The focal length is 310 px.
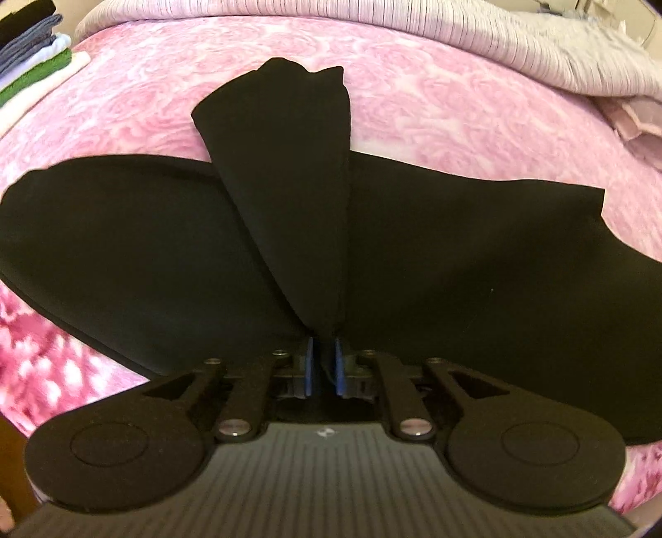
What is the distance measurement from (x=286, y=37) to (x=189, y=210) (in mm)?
450

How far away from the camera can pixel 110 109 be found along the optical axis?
0.305 meters

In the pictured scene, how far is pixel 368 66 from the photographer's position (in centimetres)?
40.1

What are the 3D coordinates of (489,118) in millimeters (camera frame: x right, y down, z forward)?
(241, -215, 368)

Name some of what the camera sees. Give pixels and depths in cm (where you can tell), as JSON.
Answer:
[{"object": "grey striped bedcover", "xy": [475, 37], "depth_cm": 47.7}, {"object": "black cloth garment", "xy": [455, 257]}]

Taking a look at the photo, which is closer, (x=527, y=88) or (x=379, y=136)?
(x=379, y=136)

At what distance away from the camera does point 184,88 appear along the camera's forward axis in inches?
13.04

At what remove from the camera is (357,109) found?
1.060 feet

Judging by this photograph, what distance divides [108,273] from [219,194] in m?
0.098

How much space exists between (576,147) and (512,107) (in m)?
0.140

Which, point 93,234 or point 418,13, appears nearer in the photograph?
point 93,234

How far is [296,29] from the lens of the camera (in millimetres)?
477

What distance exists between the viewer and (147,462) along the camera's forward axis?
44 millimetres

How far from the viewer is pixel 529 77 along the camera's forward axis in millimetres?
513

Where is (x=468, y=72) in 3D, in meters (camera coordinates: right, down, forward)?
(0.271, -0.364, 0.452)

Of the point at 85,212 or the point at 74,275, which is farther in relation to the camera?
the point at 85,212

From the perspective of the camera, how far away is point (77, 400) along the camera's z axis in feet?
0.434

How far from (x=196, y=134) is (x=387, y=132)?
0.646ft
